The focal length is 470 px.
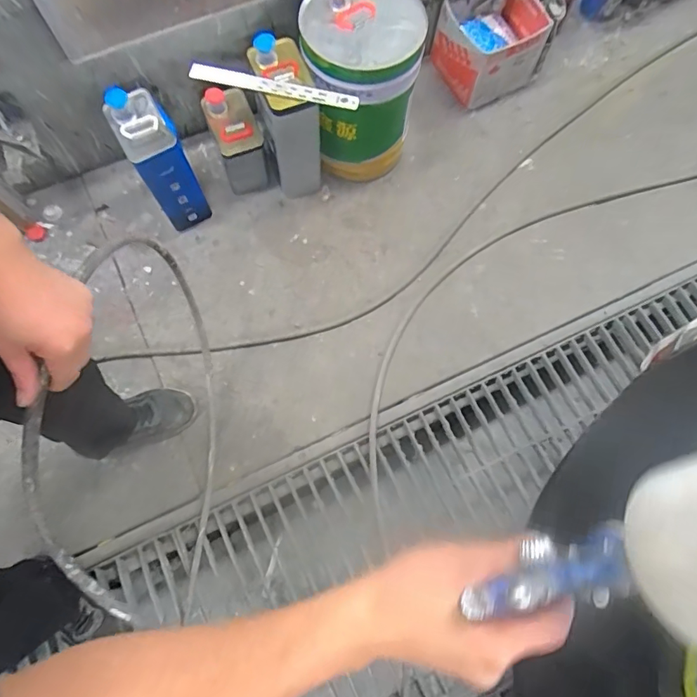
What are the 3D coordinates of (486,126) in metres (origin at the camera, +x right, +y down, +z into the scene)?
(0.396, -0.634, 1.354)

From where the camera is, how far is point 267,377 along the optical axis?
1125mm

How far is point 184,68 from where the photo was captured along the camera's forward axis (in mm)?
1183

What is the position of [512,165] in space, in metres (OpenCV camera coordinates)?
(0.464, -0.517, 1.334)

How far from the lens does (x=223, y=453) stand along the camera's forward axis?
1051mm

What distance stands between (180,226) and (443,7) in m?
0.893

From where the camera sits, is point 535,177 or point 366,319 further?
point 535,177

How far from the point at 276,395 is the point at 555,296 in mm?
751

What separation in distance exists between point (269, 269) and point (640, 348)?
39.23 inches

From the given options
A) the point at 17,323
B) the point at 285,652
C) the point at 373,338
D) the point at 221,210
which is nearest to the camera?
the point at 285,652

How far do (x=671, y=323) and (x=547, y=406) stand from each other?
43.8 cm

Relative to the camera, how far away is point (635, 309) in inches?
47.71

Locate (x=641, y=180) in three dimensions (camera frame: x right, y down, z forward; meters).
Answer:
(0.829, -0.474, 1.328)

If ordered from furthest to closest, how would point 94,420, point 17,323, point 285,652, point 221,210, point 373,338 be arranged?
point 221,210
point 373,338
point 94,420
point 17,323
point 285,652

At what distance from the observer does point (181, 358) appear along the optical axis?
3.751 ft

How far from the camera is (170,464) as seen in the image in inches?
41.63

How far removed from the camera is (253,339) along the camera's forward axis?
1140mm

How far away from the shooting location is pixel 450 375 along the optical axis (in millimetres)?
1129

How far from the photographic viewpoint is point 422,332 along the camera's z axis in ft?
3.808

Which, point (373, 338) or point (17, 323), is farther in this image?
point (373, 338)

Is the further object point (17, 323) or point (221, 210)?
point (221, 210)

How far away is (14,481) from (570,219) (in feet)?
5.030

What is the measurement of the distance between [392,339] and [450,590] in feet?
2.912
